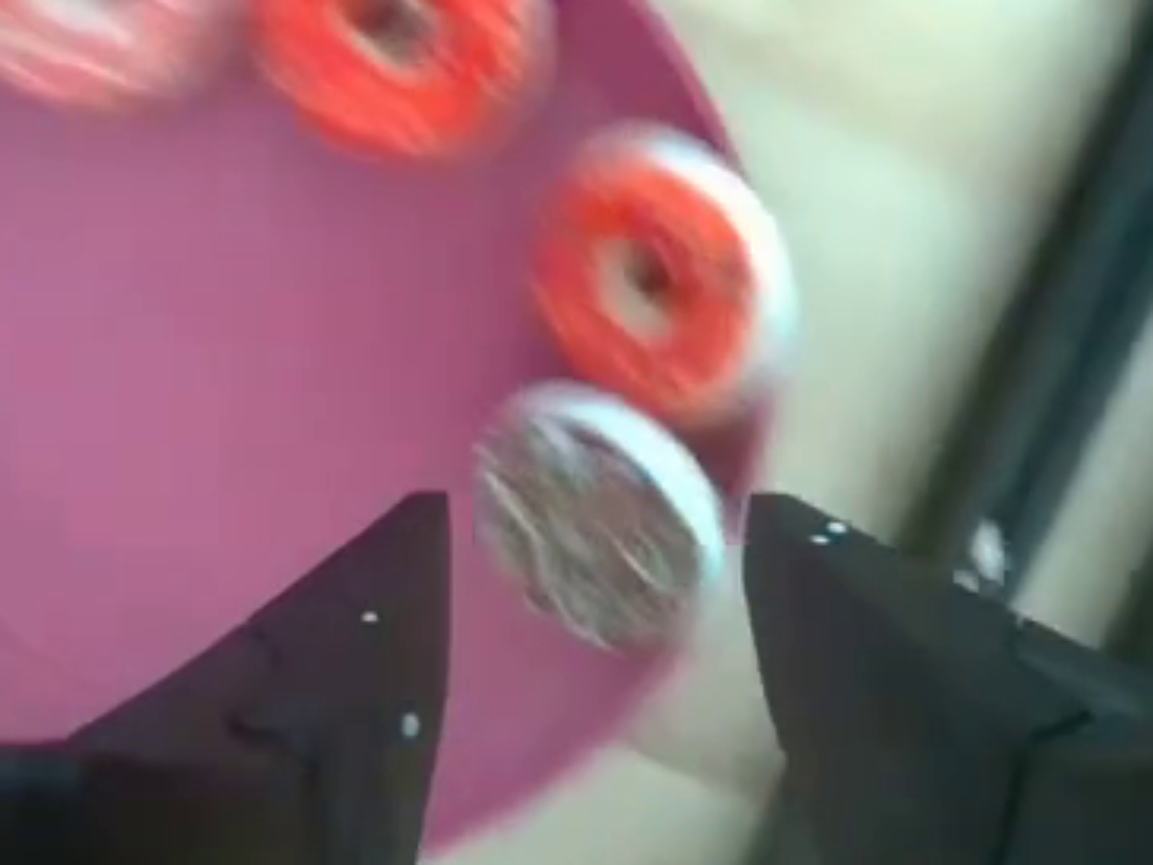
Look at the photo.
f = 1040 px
- Check whether the small donut at (597, 502) measures more than 1in from side to side.
A: No
B: Yes
- B
- How far away does the small donut at (597, 502) sit from the point where this was shot?
A: 12.3in
B: 6.9in
- B
